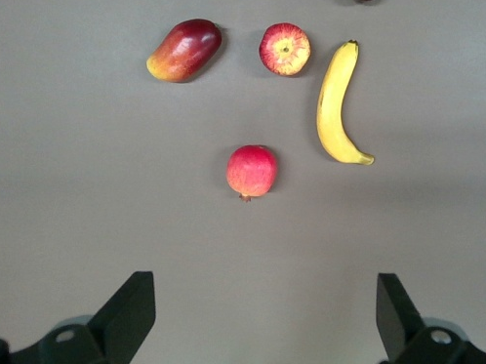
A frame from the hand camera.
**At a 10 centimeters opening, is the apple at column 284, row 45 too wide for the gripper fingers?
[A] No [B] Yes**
A

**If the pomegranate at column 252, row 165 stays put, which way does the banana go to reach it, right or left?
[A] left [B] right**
A

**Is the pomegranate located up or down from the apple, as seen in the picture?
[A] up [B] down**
B

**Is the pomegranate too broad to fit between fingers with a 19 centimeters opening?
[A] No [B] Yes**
A

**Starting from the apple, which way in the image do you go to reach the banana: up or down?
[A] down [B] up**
A

